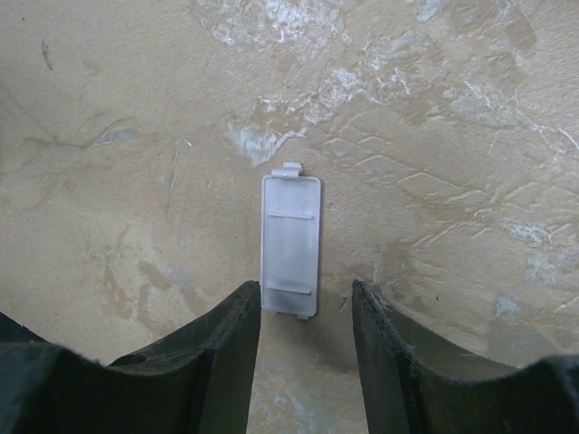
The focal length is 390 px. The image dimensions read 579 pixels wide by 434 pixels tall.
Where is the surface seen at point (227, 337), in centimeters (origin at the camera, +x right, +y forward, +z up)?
(-1.4, 8.8, -2.7)

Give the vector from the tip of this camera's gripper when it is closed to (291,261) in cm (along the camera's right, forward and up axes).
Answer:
(-0.5, 1.1, 1.0)

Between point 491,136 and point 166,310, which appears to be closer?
point 491,136

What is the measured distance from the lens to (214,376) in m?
0.074

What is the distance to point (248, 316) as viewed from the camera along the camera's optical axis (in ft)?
0.367

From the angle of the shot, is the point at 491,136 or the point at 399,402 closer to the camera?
the point at 399,402

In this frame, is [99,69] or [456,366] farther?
[99,69]

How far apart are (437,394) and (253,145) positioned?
0.409 feet

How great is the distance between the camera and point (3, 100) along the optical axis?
19.9cm

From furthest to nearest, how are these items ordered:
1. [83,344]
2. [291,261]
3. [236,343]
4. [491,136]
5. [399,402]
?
[83,344], [291,261], [491,136], [236,343], [399,402]

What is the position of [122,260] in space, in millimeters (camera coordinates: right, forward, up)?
(-78, 188, -21)

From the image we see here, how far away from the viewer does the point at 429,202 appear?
13.7cm

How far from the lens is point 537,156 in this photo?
12.3 cm

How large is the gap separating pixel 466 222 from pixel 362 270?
41mm

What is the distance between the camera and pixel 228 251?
16.8 centimetres

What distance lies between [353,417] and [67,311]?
0.151 meters

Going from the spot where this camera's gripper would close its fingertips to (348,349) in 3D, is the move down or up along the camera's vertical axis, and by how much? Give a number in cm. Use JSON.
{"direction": "down", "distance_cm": 2.5}

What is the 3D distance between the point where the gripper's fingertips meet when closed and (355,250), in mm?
25

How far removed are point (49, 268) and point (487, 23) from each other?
8.72 inches

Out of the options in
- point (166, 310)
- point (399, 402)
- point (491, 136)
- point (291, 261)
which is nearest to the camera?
point (399, 402)

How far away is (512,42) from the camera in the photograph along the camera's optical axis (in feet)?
0.398

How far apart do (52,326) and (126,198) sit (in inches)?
3.47

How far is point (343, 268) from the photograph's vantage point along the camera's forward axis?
15.1 centimetres

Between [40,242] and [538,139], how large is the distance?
22.6 cm

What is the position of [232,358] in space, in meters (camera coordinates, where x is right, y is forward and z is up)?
(-0.013, 0.091, -0.033)

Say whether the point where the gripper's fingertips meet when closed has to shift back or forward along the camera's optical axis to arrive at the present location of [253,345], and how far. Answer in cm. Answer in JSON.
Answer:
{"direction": "back", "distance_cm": 2.7}

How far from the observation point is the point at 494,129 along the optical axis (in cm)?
12.6
